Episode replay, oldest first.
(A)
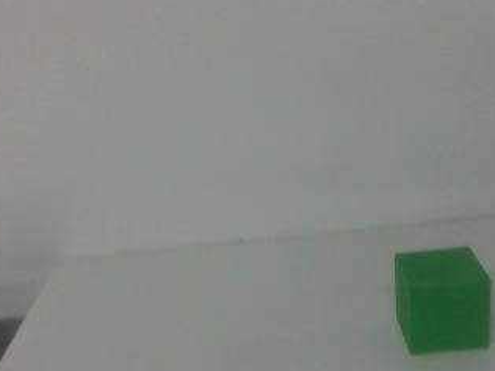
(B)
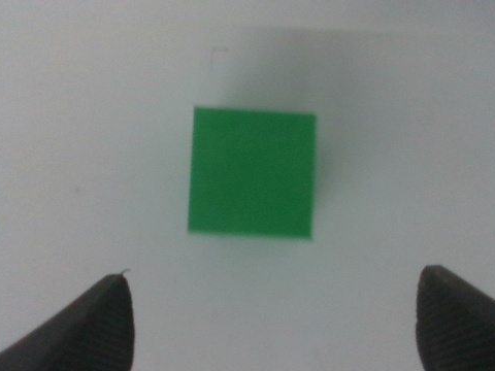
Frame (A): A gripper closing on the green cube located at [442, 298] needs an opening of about 6.0 centimetres.
